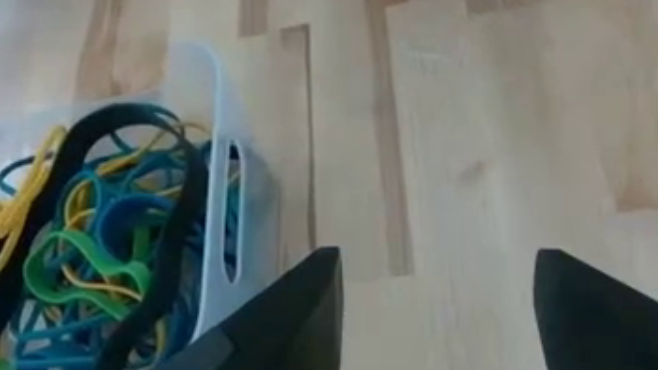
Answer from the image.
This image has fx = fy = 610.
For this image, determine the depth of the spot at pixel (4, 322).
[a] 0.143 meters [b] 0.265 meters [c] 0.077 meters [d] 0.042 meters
b

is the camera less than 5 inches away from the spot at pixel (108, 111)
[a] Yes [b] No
b

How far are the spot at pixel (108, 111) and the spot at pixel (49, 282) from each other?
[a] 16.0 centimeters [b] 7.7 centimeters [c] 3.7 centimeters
b

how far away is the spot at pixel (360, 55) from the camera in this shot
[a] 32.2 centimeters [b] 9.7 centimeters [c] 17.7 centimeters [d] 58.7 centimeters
a

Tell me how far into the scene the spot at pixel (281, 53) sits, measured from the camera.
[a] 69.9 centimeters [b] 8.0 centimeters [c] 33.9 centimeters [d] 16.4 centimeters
c

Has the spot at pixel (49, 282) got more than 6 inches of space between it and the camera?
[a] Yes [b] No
a

